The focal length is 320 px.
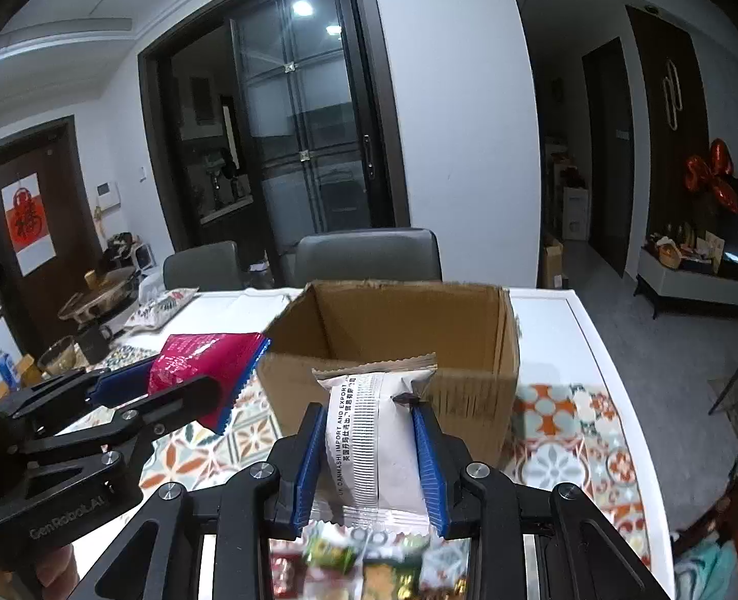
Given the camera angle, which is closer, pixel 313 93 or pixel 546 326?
pixel 546 326

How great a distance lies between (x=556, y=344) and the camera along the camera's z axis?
17.58 inches

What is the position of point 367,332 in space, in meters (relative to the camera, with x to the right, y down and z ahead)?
(-0.002, 0.042, 0.401)

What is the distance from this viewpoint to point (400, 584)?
7.14 inches

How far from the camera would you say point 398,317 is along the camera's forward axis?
37.4cm

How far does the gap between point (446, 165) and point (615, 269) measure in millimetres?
2174

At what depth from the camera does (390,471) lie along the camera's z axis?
0.091m

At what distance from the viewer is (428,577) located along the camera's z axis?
190 millimetres

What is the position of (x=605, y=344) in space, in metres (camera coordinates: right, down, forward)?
(1.365, 0.223, 1.427)

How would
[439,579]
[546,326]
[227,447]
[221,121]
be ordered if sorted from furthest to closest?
[221,121] > [546,326] > [227,447] > [439,579]

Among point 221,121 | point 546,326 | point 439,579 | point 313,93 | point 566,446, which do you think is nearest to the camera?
point 439,579

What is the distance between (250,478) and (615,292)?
8.751 feet

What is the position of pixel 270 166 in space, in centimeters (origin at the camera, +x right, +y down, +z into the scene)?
(-53.1, -73.4, 155.5)

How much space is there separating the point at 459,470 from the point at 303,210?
1.702 meters

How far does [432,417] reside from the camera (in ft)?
0.324

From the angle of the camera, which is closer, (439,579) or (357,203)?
(439,579)

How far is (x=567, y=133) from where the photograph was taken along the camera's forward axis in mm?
2829

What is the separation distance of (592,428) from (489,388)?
0.226m

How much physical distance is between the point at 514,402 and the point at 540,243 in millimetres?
1191

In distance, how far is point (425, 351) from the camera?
0.387 meters

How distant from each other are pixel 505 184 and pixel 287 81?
1.178 m

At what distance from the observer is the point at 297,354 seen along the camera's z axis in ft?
1.181

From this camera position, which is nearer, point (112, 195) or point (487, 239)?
point (487, 239)
